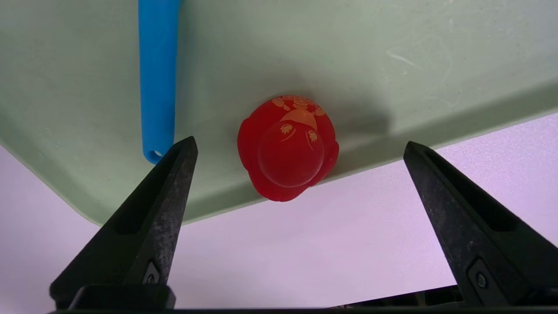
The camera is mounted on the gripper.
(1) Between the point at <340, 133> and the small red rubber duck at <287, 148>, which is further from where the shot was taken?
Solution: the point at <340, 133>
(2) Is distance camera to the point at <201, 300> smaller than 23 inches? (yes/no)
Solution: yes
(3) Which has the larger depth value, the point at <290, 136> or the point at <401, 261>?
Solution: the point at <401, 261>
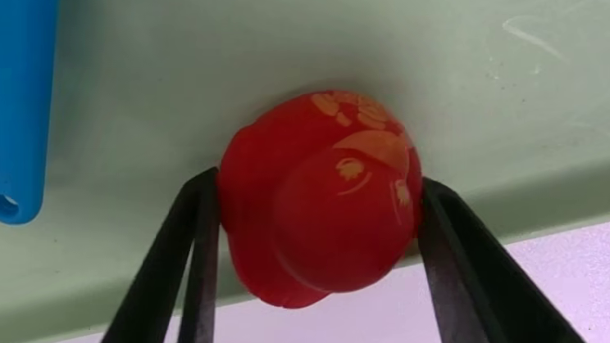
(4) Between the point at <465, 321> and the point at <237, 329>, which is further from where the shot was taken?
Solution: the point at <237, 329>
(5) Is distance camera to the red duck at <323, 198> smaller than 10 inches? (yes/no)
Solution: yes
